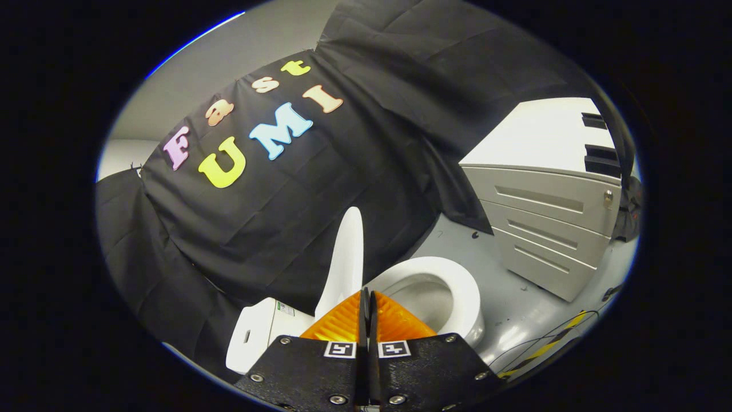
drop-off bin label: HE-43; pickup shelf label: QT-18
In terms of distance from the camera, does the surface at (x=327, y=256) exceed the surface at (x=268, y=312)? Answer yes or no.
yes
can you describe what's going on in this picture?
it's a fisheye view from a gripper with two orange fingers, pointed at a white toilet with its lid up. behind it there's black cloth hung up with colourful letters on it. a white cabinet with drawers stands off to the right.
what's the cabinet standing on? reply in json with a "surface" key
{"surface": "grey floor"}
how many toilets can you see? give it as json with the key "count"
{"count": 1}
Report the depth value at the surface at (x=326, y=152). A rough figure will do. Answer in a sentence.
I'd say 1.09 m.
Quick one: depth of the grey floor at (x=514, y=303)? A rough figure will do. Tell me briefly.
Roughly 0.47 m.
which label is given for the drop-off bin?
it's HE-43
